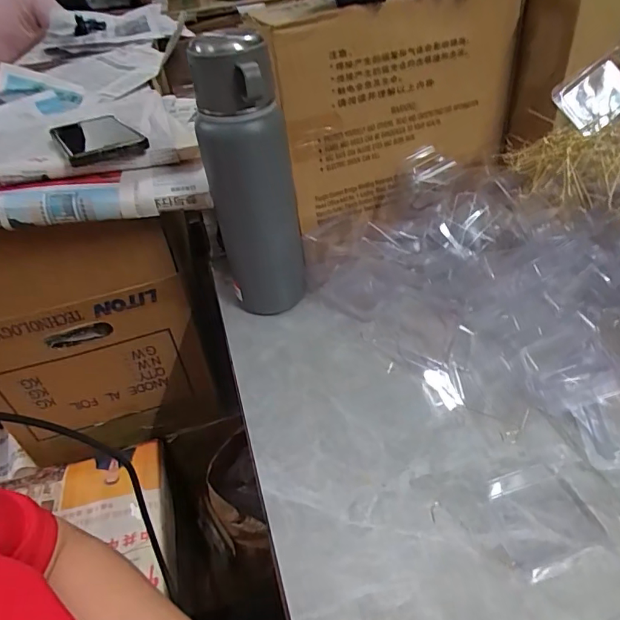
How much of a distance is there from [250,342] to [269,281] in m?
0.07

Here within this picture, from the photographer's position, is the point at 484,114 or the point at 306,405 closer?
the point at 306,405

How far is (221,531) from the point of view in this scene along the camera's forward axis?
721mm

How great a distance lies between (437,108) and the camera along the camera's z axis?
0.55 meters

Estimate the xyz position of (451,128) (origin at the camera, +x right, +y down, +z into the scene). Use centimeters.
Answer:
(16.8, -21.5, 56.8)

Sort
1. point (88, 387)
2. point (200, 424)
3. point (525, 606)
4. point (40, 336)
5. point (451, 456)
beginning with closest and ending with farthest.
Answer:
point (525, 606) < point (451, 456) < point (40, 336) < point (88, 387) < point (200, 424)

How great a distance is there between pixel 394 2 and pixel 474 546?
485 millimetres

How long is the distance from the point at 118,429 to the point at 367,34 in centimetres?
68.2

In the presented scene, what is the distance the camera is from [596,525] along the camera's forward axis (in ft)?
1.11

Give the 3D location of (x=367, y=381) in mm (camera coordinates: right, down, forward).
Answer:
(55, 69, 460)

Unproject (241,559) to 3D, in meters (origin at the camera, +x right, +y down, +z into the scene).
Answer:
(-0.102, 0.372, 0.713)

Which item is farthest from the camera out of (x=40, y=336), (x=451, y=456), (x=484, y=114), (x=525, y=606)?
(x=40, y=336)

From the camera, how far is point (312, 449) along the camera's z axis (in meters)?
0.41

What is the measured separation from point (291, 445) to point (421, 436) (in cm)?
11.2

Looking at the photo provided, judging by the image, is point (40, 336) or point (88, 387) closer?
point (40, 336)

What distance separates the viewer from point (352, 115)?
1.724 ft

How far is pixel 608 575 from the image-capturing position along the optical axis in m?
0.31

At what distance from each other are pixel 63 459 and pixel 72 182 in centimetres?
49.4

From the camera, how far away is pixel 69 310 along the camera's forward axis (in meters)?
0.63

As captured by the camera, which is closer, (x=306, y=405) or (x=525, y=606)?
(x=525, y=606)

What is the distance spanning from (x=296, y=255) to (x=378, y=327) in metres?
0.12

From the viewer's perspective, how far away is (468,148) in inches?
23.08

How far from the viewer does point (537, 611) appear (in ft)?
0.99
